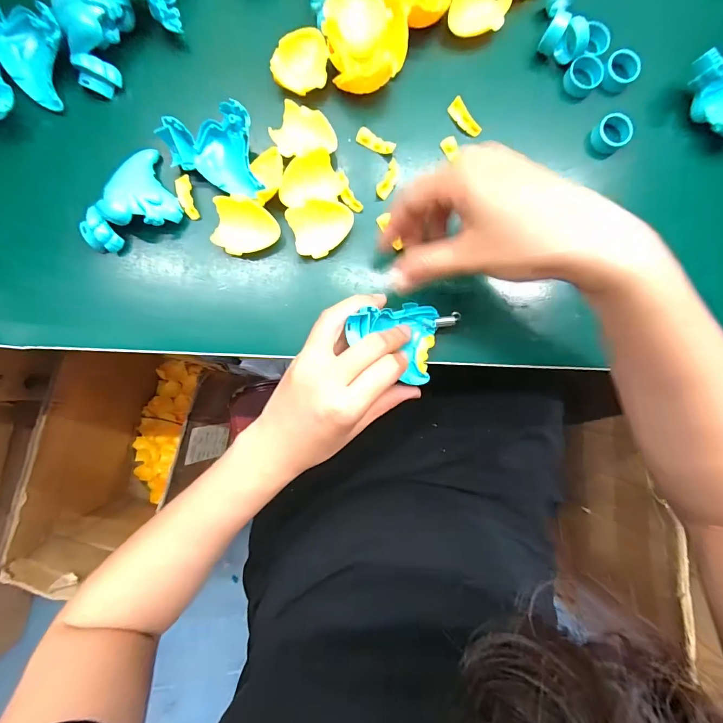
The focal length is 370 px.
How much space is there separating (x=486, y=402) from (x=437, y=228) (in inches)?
8.72

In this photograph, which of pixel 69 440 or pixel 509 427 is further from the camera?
pixel 69 440

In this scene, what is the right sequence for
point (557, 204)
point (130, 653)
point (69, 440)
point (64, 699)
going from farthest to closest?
point (69, 440) → point (130, 653) → point (64, 699) → point (557, 204)

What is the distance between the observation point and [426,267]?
223mm

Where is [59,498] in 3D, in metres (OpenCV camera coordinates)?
(-0.563, 0.257, 0.692)

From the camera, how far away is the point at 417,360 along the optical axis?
274 mm

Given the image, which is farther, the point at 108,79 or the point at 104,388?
the point at 104,388

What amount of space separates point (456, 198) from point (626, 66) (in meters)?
0.227

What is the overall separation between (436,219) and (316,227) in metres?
0.096

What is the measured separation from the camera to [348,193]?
273 millimetres

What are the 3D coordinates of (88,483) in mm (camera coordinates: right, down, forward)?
(-563, 251, 763)

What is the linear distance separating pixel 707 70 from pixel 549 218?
0.728 feet

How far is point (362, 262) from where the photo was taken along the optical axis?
0.914 ft

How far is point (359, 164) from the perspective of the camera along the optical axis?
0.920ft

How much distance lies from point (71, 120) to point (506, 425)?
0.452 metres

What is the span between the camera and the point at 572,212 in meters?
0.177

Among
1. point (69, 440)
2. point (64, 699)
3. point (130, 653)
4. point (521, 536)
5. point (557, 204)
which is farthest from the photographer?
point (69, 440)

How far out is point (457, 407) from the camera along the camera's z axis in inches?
15.11

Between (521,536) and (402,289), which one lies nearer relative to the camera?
(402,289)

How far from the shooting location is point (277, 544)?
1.226 feet

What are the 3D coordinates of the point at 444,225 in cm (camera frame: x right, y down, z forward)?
(4.6, -7.6, 20.7)

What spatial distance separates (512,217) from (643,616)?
1.769 ft

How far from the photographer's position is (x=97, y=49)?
0.261m
